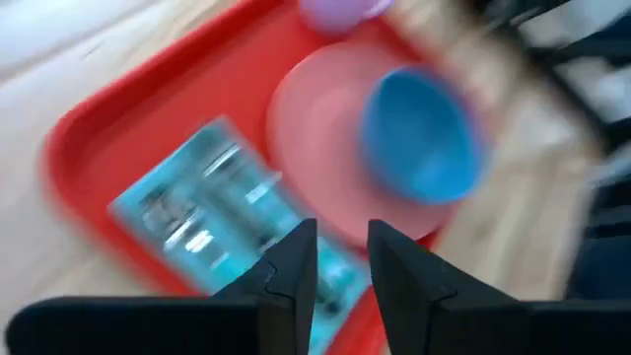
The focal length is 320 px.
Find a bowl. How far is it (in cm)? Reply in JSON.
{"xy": [421, 144], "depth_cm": 38.6}
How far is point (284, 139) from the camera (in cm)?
34.3
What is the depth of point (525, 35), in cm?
53.1
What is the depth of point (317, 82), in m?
0.369
